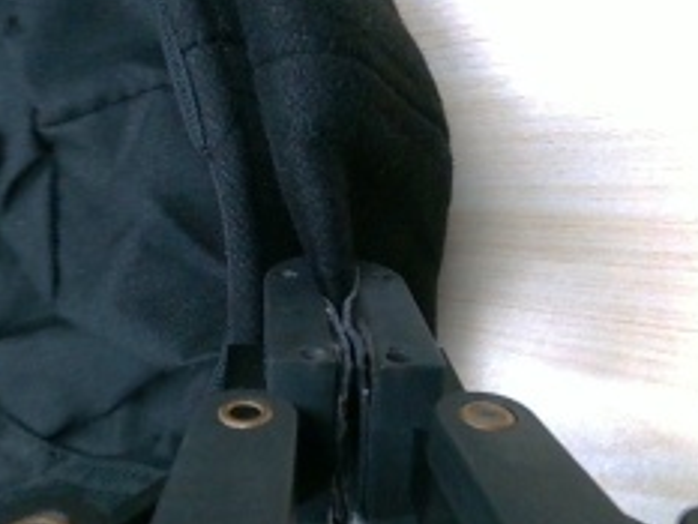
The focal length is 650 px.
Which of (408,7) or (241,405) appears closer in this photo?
(241,405)

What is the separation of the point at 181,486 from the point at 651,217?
0.409 ft

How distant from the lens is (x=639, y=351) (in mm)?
153

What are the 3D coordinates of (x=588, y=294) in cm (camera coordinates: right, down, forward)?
(5.4, 0.8, 15.6)

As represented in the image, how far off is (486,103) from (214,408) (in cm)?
11.5

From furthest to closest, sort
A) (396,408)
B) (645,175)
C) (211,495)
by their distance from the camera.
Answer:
(645,175) → (396,408) → (211,495)

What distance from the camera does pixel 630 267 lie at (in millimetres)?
152

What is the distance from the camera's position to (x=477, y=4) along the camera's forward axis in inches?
6.32

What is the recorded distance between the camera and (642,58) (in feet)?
0.48

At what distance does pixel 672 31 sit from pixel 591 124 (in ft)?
0.08

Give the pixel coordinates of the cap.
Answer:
(88, 193)

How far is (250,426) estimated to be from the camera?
2.78 inches

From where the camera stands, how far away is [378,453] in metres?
0.08

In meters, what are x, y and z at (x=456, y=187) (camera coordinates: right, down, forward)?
(0.026, -0.019, 0.167)

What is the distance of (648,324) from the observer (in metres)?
0.15

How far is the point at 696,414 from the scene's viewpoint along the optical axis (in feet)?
0.49

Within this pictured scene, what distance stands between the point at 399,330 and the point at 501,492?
29 millimetres

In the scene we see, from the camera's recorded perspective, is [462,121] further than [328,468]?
Yes
